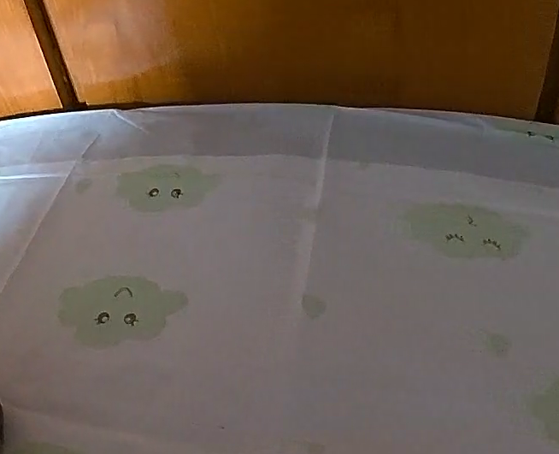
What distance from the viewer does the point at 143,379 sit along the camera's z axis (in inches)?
8.71

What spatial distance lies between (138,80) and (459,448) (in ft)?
1.146

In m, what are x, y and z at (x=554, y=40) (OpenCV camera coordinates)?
(0.193, -0.144, 0.324)

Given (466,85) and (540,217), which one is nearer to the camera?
(540,217)

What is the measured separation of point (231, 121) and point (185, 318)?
17.0 cm

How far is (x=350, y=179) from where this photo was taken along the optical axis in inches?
12.29

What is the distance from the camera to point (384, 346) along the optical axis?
228mm

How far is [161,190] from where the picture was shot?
1.037ft

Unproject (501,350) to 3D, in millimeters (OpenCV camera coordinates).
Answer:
(104, 52, 224)

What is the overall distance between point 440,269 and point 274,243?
87mm

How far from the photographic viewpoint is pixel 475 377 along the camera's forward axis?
21.4 cm

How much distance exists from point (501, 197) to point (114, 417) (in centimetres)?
24.7

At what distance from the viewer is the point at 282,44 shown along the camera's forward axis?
368mm

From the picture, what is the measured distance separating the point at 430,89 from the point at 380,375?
0.783 ft

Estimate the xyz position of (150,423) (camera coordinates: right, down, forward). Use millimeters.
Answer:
(-54, 82, 205)

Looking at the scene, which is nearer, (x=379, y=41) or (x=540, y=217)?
(x=540, y=217)

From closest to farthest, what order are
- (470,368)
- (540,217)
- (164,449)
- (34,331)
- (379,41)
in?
(164,449), (470,368), (34,331), (540,217), (379,41)

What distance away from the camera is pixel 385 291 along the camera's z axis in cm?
25.0

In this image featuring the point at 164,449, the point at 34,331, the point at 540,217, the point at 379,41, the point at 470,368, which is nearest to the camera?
the point at 164,449

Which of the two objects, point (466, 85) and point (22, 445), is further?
point (466, 85)

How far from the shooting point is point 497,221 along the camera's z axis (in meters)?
0.285

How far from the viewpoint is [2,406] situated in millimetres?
213

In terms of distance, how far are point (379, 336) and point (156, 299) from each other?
0.109m
